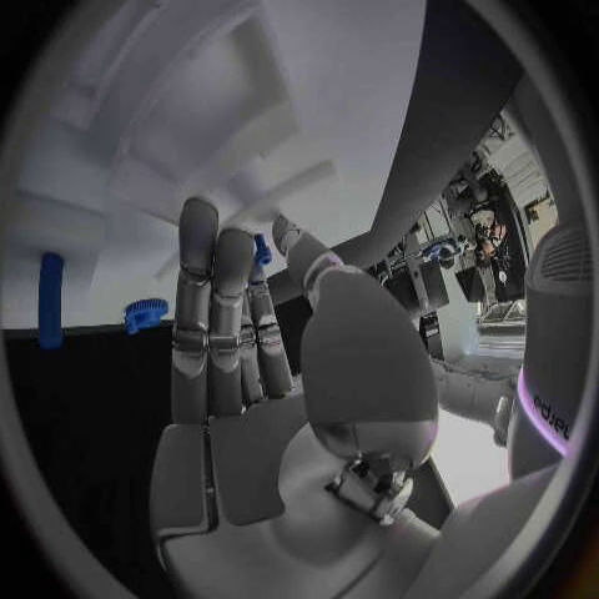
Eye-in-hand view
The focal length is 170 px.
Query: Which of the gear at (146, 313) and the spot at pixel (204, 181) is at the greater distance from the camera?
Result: The gear at (146, 313)
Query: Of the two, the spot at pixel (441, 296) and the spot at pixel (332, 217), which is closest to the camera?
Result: The spot at pixel (332, 217)
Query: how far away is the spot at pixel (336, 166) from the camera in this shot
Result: 9.6 cm
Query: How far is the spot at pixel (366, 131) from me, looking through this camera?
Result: 7.4 cm
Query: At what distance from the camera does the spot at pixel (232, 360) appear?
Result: 8.4 cm
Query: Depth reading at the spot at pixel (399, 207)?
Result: 19.3 cm
